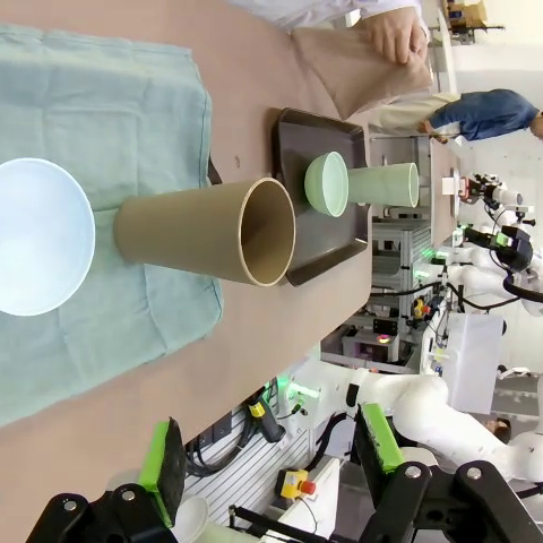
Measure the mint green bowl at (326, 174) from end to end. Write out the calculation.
Actual size ≈ 10.8 cm
Edges: (326, 154), (326, 214)
Size in the image = 214 − 154 = 60 px
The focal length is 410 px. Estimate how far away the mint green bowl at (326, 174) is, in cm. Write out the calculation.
Distance from the camera = focal length × actual size ÷ size in the image = 410 × 10.8 ÷ 60 = 73.8 cm
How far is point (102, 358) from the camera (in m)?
0.403
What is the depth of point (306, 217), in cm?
74.6
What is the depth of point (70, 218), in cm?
32.2
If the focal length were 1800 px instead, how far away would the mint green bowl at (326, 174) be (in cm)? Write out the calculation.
Distance from the camera = focal length × actual size ÷ size in the image = 1800 × 10.8 ÷ 60 = 324.0 cm
